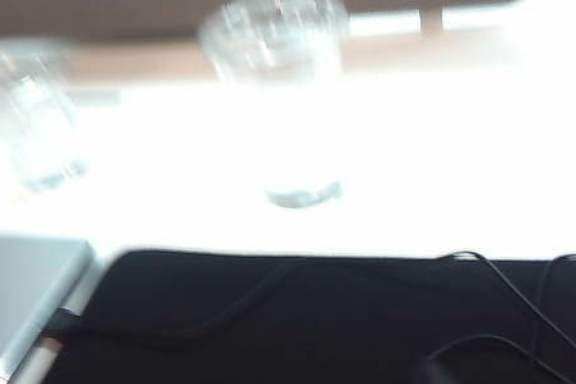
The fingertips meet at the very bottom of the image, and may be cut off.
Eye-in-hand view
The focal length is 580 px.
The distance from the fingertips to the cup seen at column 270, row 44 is 0.282 meters.
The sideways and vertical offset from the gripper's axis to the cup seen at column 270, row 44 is 0.008 meters right and 0.049 meters down.
